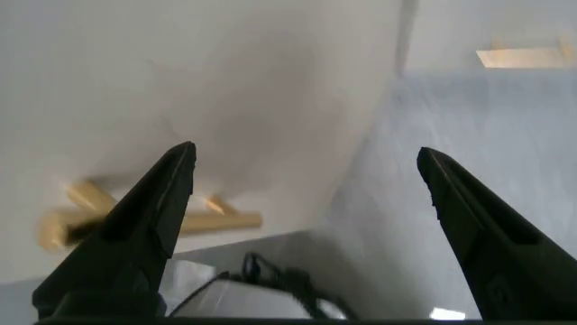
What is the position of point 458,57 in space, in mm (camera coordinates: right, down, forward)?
(334, -203, 571)

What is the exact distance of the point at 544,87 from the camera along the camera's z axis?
2.240ft

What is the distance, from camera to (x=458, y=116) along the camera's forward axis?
724mm

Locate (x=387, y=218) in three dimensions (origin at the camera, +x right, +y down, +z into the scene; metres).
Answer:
(0.247, 0.139, 0.725)

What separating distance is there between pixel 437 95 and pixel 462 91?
0.059 meters

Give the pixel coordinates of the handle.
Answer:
(230,221)

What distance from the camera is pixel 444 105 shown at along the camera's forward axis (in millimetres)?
738

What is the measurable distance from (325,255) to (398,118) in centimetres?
40.0

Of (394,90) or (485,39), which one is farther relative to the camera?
(394,90)

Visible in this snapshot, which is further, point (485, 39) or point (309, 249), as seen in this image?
point (309, 249)

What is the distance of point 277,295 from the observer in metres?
0.514

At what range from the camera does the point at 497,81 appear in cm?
71.4

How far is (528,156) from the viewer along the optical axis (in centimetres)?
66.9

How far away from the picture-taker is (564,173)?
64.6cm

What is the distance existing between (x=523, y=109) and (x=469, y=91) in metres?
0.123

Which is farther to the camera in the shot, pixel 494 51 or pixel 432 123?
pixel 432 123

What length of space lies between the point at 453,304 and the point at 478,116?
44.4 centimetres

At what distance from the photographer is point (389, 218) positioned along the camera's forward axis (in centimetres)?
72.4
